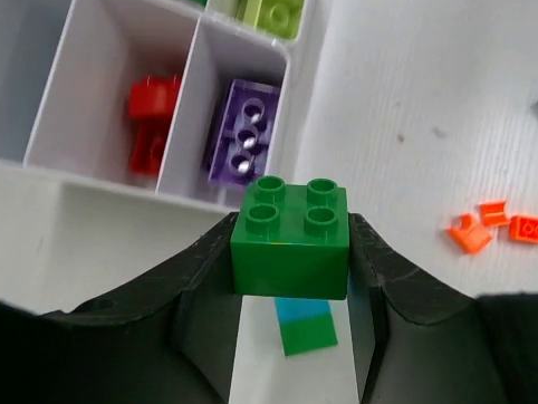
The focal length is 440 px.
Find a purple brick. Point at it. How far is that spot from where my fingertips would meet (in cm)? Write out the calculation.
Where the fingertips would meet: at (292, 222), depth ≈ 14.9 cm
Purple brick: at (241, 146), depth ≈ 25.6 cm
Ahead = object depth - fingertip depth = 25.6 - 14.9 = 10.7 cm
Right of the fingertips ≈ -3.4 cm
Down from the fingertips ≈ -3.3 cm
Straight-line distance = √(ahead² + right² + down²) = √(10.7² + (-3.4)² + (-3.3)²) = 11.7 cm
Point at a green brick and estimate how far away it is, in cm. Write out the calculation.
Position in the image: (290, 234)
Opposite edges: (232, 234), (348, 240)
Size in pixels = √((348 - 232)² + (240 - 234)²) = 116 px
Real size ≈ 3.1 cm
Depth = focal length · real size / size in pixels = 440 · 3.1 / 116 = 11.8 cm
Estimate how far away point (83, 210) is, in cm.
29.0
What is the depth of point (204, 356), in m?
0.090
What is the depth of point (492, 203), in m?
0.297
